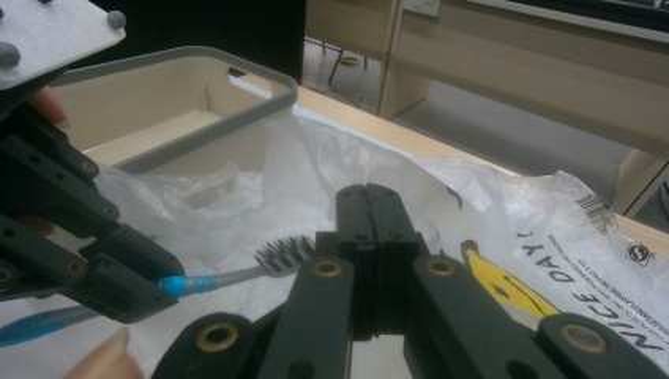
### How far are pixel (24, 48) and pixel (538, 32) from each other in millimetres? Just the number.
1592

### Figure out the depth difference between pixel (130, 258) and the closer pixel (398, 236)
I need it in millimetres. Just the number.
76

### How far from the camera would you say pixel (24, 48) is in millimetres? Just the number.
85

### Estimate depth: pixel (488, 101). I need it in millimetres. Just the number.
2402

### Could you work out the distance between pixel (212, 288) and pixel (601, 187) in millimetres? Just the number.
2117

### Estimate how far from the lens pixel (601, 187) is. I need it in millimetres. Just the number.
1733

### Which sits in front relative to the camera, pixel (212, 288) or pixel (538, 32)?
pixel (212, 288)

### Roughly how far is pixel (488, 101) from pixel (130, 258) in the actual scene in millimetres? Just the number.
2622

